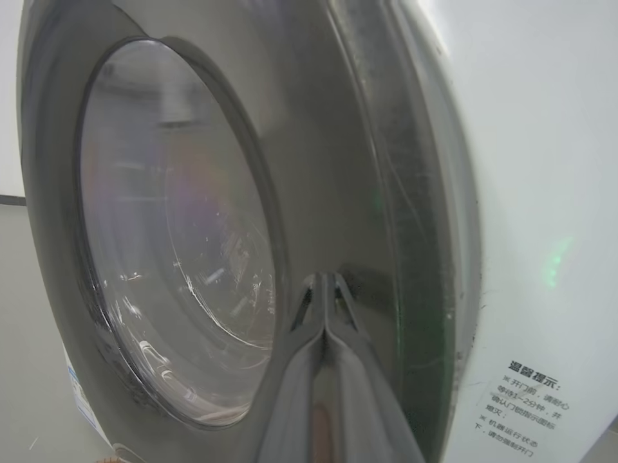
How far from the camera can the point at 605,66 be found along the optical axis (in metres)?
0.118

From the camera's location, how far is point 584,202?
0.129 meters

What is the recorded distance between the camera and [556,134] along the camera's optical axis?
13.4cm

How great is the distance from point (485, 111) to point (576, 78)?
0.036 m

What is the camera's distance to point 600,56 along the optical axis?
0.388 feet

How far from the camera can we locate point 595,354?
13.3cm

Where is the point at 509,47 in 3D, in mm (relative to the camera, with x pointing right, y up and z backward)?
(87, 80, -139)

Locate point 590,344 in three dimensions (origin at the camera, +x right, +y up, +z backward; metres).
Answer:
(0.127, -0.051, -0.134)

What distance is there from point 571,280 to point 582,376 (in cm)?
4.6

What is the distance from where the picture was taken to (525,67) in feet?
0.450

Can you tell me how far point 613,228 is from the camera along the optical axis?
12.4 centimetres

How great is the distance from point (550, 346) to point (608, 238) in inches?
2.15

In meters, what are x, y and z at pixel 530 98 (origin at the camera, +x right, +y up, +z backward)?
(0.097, 0.058, -0.139)

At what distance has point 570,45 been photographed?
0.124 meters

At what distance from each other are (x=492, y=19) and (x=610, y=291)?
0.127 meters

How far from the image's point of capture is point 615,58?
11.6 cm
